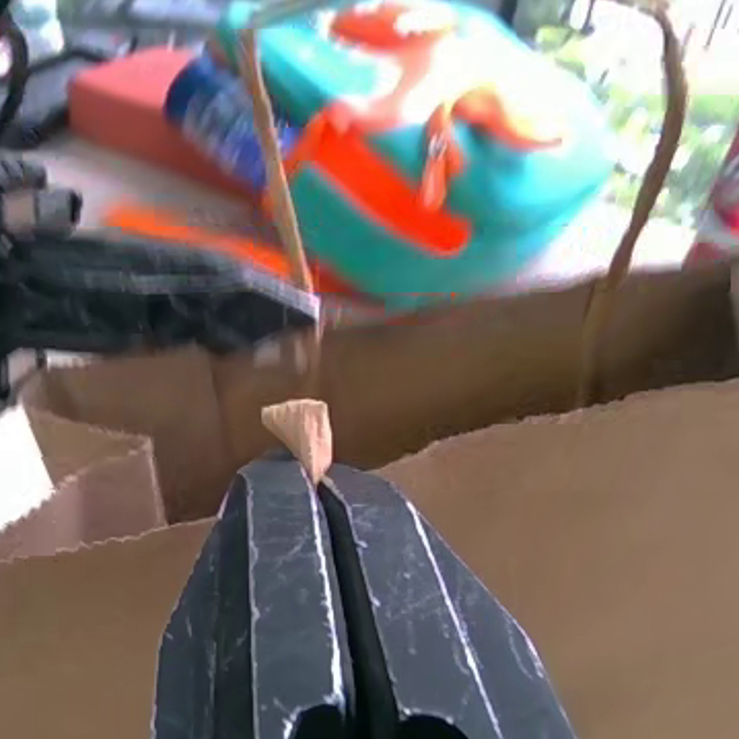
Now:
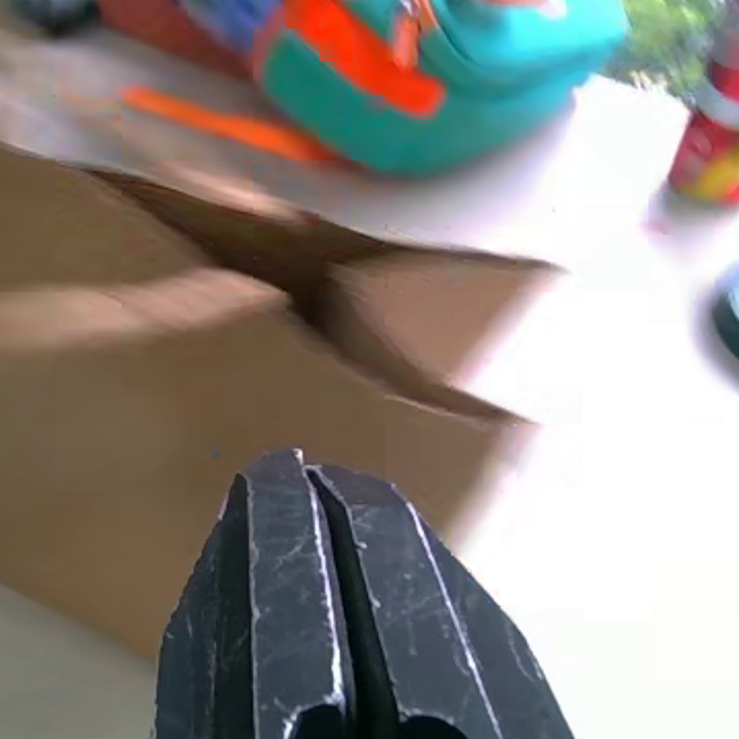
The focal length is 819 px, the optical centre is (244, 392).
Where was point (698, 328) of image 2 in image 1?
out of view
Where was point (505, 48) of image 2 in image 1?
[525, 189]
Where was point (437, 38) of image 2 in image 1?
[468, 179]
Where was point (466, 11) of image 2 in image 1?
[490, 154]
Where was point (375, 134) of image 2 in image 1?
[399, 271]
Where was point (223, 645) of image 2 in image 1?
on the gripper
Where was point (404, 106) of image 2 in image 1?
[431, 244]
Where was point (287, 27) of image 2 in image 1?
[307, 162]
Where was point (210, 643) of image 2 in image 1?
on the gripper
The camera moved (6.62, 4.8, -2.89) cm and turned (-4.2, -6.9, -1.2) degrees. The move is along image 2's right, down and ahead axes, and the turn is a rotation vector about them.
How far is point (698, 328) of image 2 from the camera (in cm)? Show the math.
Same point in image 1: out of view, so can't triangulate
Depth ≈ 39.8 cm
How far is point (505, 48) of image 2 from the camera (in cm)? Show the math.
Same point in image 1: (525, 189)
Lens distortion: small
Corrected for the turn = (525, 189) rotated by (4.2, 6.9, 1.2) degrees = (654, 119)
Parallax in x = 654 - 505 = 149 px
Pixels from centre = 654 - 244 = 410 px
Depth = (focal length · move right - pixels from centre · move ahead) / parallax = (819 · 6.62 - 410 · (-2.89)) / 149 = (5421.78 - (-1184.9)) / 149 = 6606.68 / 149 = 44.3 cm
